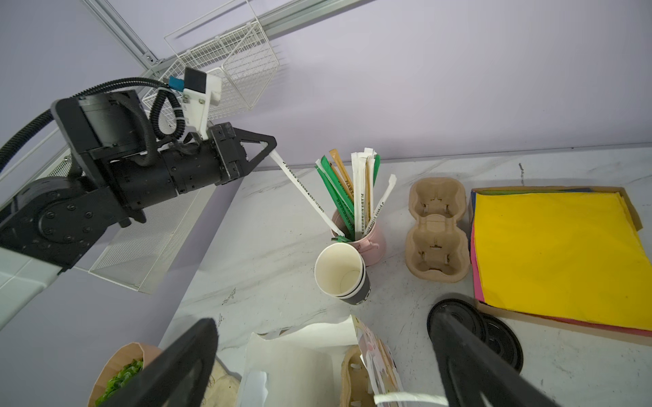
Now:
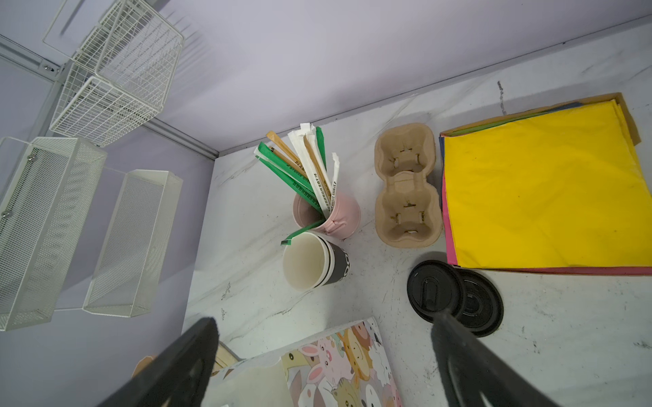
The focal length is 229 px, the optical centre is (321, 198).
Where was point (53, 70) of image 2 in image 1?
[152, 61]
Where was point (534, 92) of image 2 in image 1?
[549, 177]
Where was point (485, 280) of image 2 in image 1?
[506, 327]
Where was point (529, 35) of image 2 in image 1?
[546, 135]
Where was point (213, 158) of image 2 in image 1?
[244, 171]
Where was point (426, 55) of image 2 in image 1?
[462, 130]
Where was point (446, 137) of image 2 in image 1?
[477, 194]
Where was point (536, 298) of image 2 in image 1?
[554, 353]
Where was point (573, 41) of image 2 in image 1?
[579, 148]
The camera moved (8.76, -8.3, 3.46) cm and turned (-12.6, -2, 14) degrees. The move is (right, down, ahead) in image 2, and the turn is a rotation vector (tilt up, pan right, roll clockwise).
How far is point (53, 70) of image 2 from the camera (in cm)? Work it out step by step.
Same point in image 1: (152, 61)
Lens distortion: small, but non-square pixels can throw off triangulation
Depth by eye ~ 51.7 cm
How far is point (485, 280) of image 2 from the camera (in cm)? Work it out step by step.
Same point in image 1: (506, 327)
Lens distortion: small, but non-square pixels can throw off triangulation
Depth by eye ~ 34.2 cm
